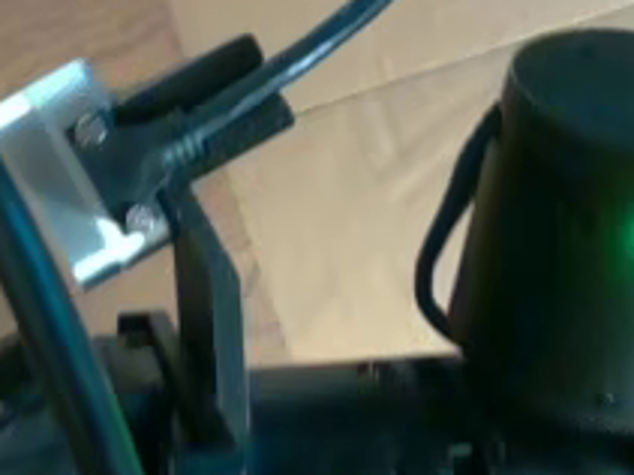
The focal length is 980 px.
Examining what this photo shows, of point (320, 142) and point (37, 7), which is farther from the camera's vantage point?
point (320, 142)

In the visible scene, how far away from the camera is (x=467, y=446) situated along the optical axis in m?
0.209

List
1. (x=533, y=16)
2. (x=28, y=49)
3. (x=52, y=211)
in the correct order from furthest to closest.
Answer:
(x=533, y=16) → (x=28, y=49) → (x=52, y=211)

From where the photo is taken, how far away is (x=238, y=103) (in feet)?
0.622

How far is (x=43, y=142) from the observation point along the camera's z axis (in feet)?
0.590

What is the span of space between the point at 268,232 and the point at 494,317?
2.464 ft

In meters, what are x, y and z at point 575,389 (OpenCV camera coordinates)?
(0.047, 0.028, 0.189)

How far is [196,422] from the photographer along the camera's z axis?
18.2 cm

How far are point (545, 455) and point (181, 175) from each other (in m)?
0.095

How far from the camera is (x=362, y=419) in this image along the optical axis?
0.680 ft

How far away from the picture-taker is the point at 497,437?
8.22 inches

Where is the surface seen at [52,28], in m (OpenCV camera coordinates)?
(-0.191, -0.150, 0.685)

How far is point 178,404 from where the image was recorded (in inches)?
7.42

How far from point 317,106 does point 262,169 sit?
0.261ft

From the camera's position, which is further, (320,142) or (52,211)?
(320,142)

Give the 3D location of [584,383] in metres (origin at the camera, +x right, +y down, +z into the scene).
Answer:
(0.048, 0.027, 0.187)

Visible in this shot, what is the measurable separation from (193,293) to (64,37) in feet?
1.830

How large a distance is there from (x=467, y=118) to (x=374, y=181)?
9.9 cm

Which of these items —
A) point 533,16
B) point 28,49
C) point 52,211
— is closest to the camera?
point 52,211

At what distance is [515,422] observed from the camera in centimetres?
20.8

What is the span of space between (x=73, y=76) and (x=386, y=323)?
77.8cm

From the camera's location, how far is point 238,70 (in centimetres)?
19.3

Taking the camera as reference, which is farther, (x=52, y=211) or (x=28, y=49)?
(x=28, y=49)
